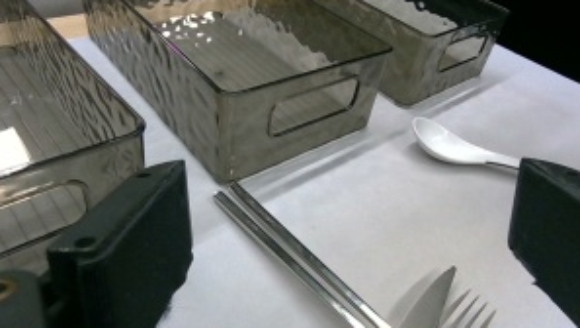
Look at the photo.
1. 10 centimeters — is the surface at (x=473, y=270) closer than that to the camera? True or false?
False
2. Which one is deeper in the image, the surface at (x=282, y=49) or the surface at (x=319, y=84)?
The surface at (x=282, y=49)
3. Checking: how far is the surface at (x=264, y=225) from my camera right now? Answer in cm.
27.7 centimeters
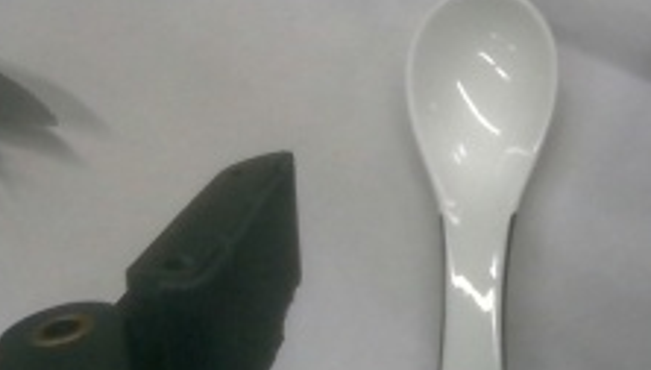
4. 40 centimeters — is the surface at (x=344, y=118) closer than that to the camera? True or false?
True
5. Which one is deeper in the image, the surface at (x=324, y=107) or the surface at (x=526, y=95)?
The surface at (x=324, y=107)
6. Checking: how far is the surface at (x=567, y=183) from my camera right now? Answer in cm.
16.6 centimeters
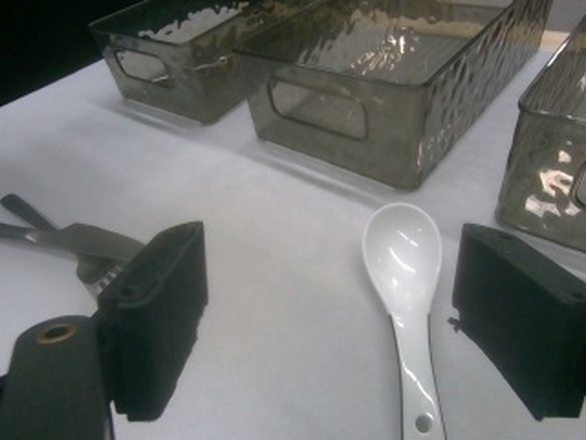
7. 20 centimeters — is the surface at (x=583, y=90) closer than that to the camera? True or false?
False
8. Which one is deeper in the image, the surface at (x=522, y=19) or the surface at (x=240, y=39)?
The surface at (x=240, y=39)
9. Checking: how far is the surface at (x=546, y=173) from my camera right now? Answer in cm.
19.6 centimeters
